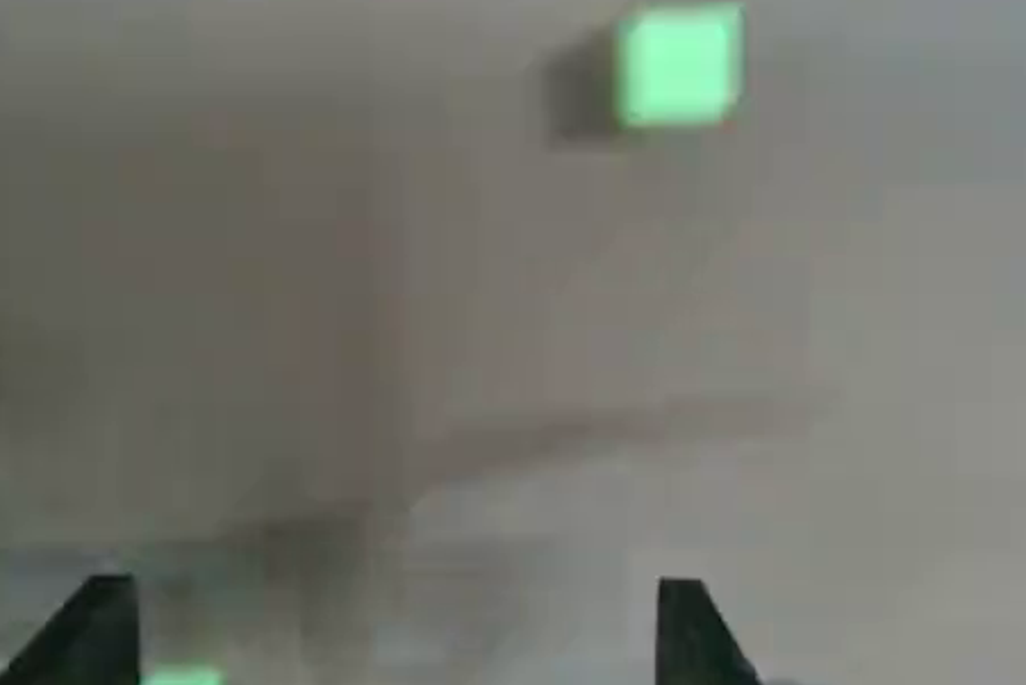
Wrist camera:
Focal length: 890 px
* **width (the green magnetic cube at 681,71) (cm):** 2.6
